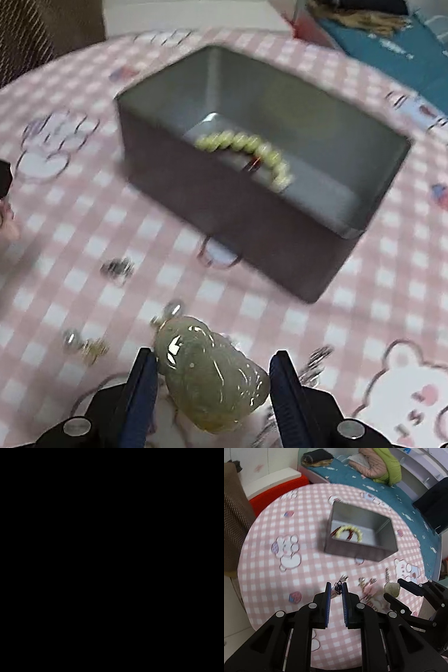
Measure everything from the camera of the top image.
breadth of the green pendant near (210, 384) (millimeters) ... 29
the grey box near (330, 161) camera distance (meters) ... 0.226
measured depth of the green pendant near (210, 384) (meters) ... 0.113
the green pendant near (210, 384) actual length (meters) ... 0.042
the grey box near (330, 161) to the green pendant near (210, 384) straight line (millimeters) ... 175
